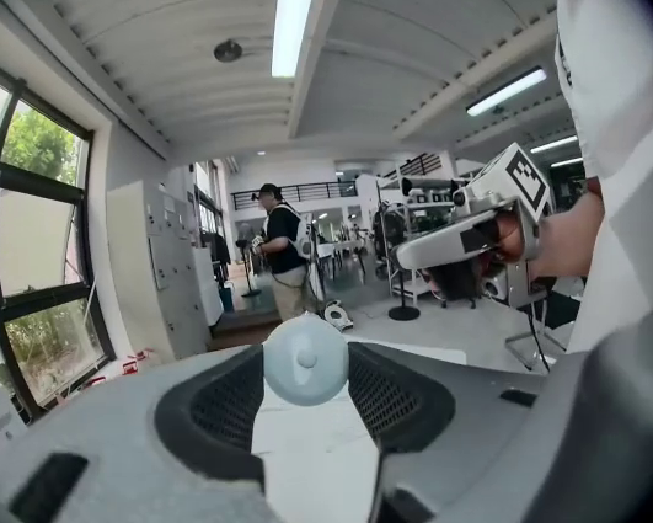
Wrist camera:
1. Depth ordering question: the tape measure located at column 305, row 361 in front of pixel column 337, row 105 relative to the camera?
yes
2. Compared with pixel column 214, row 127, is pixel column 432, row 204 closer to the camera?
no
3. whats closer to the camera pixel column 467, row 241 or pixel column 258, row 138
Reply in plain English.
pixel column 467, row 241
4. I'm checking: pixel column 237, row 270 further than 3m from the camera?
yes
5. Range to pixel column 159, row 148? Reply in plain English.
Depth: 1.65m.
